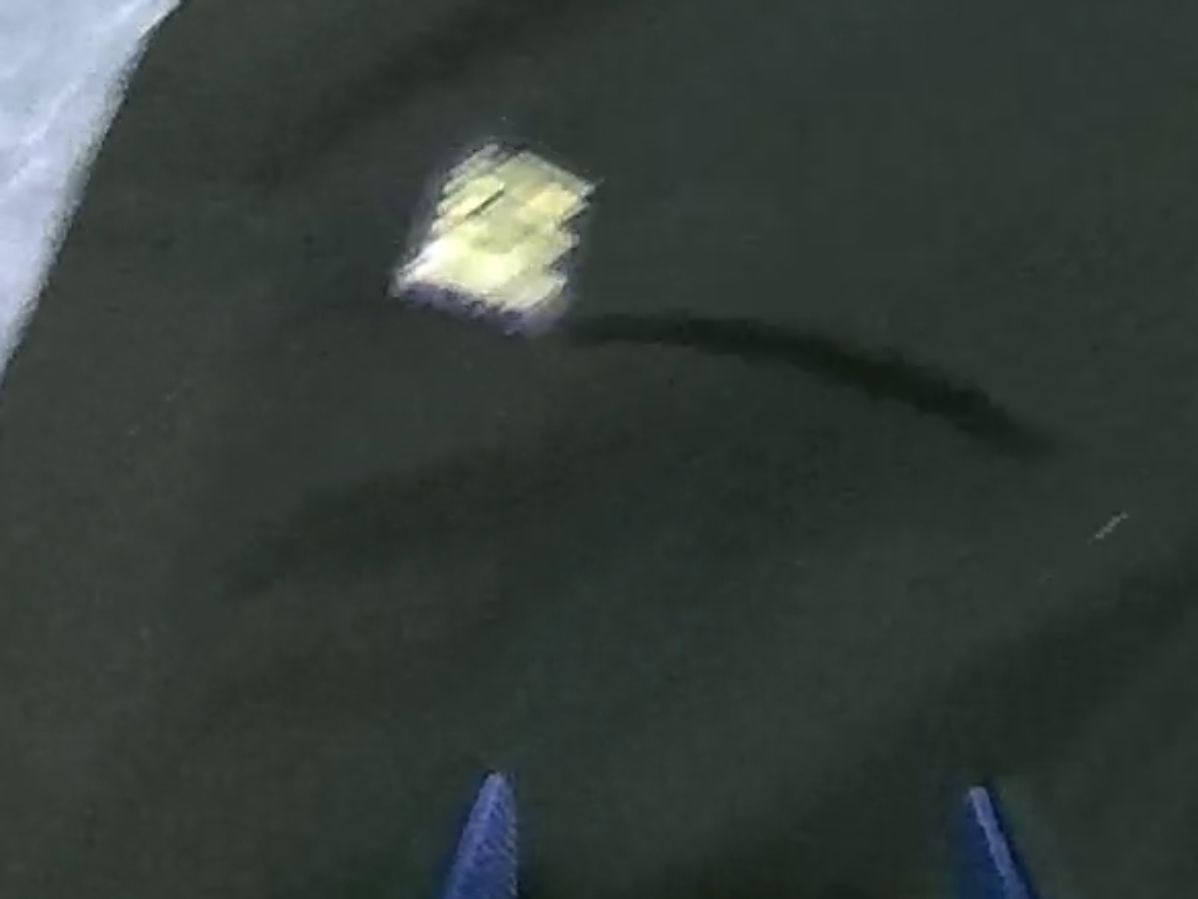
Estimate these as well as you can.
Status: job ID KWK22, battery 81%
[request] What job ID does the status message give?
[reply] KWK22
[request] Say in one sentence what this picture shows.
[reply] A dark cloth-like surface with a small pale yellow patch on it is seen from above, with two blue gripper tips at the bottom edge.
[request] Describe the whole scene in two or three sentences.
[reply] A dark greenish-grey, cloth-like surface with soft creases fills most of the view, and a small, bright, pale yellow patch sits on it. A whitish area shows in the top left corner. Two blue pointed gripper tips reach in from the bottom edge.
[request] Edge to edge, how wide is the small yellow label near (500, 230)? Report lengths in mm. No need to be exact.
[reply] 29 mm.
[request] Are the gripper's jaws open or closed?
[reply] Open
